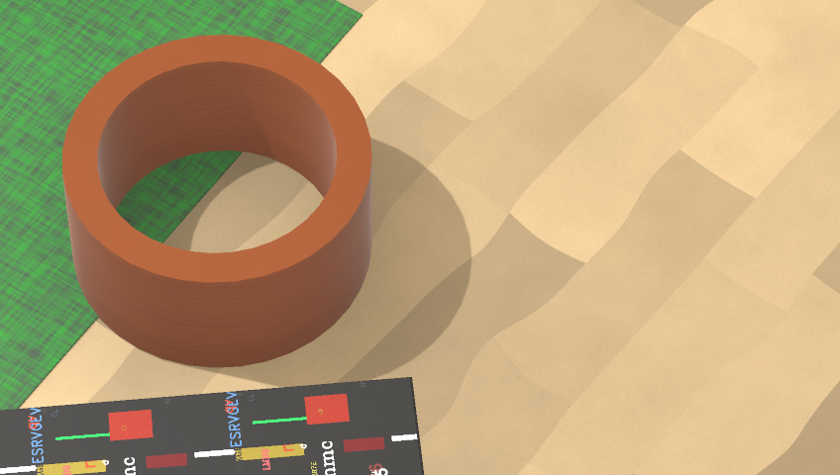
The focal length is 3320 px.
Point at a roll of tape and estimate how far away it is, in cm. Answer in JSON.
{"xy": [218, 115], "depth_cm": 109.7}
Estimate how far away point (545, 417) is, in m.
1.05
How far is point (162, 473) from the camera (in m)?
0.97
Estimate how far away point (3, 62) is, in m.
1.13
